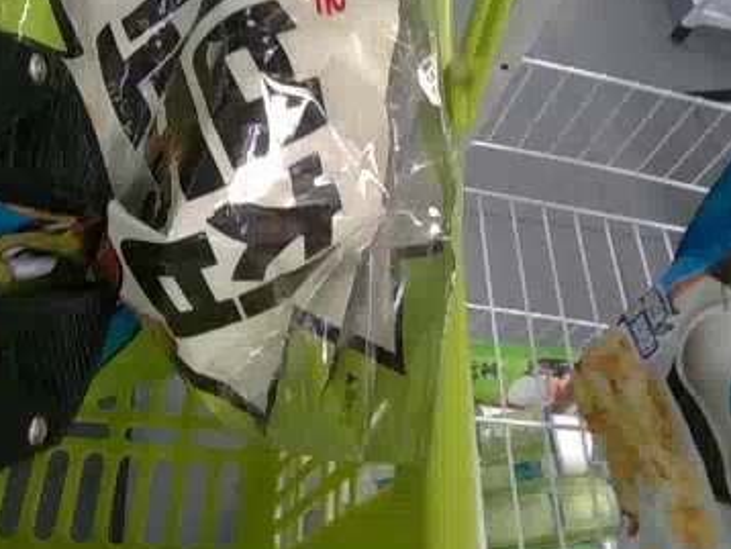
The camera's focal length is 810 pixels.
**How far is the surface at <37, 139> from where the picture was taken? Answer in a sentence.**
From the viewpoint of this photo, the surface at <37, 139> is 0.149 m away.

**Taking 0.3 m as the threshold, is the surface at <623, 352> beyond it from the camera? True or false?**
True

**Which one is deeper in the image, the surface at <611, 468> or the surface at <23, 378>? Answer in a sentence.**
Out of the surface at <23, 378> and the surface at <611, 468>, the one further from the camera is the surface at <611, 468>.

**I need the actual distance from the surface at <17, 94> to the surface at <413, 517>, not the on-screen one. Answer in a sentence.**
Going straight from the surface at <17, 94> to the surface at <413, 517> covers 0.130 m.

